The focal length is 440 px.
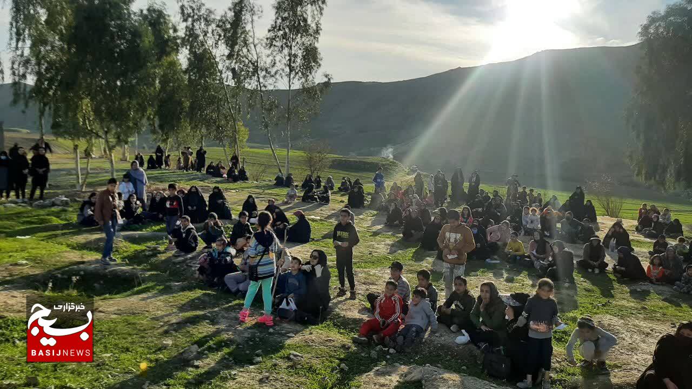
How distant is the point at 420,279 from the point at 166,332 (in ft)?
15.6

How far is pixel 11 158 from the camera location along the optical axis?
654 inches

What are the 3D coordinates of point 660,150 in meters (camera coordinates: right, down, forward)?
(15.66, -2.19, 21.81)

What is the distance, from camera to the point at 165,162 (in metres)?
36.7

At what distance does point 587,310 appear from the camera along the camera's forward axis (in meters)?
10.2

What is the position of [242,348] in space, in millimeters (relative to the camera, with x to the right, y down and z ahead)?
(-1670, 2490, 7078)

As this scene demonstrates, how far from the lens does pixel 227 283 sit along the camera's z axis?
9758 millimetres

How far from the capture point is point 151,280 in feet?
32.8

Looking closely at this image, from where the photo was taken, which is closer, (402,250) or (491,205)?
(402,250)

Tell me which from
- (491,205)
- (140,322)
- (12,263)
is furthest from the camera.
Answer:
(491,205)

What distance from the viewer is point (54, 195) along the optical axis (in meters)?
18.2

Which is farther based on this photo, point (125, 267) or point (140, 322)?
point (125, 267)

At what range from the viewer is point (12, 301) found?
25.7 feet

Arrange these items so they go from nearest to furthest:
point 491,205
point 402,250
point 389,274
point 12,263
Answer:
point 12,263 → point 389,274 → point 402,250 → point 491,205

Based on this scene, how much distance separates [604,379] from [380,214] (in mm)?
16537

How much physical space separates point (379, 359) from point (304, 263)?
3139mm

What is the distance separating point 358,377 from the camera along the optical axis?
6.63 meters

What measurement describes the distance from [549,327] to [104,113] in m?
20.8

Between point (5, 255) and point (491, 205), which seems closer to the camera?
point (5, 255)

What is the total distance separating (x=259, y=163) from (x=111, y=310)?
2152 inches

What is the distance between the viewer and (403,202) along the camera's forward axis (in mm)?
22562

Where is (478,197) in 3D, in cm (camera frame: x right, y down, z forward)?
(662, 15, 2197)

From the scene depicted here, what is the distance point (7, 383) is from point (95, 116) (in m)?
18.1
